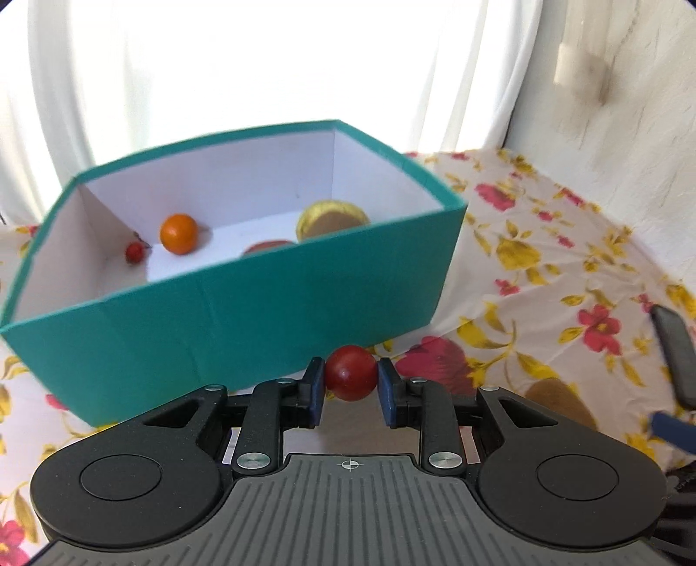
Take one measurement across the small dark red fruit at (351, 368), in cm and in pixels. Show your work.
Real span ≈ 2.3 cm
Edge pixels: (351, 345), (351, 401)
Span in pixels = 401 − 345 = 56 px
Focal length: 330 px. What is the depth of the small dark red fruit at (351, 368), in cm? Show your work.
Depth = focal length × real span / span in pixels = 330 × 2.3 / 56 = 13.6 cm
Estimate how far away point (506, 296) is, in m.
0.290
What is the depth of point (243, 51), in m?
0.329
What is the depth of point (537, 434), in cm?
6.4
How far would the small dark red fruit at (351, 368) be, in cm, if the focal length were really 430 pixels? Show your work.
Depth = focal length × real span / span in pixels = 430 × 2.3 / 56 = 17.7 cm
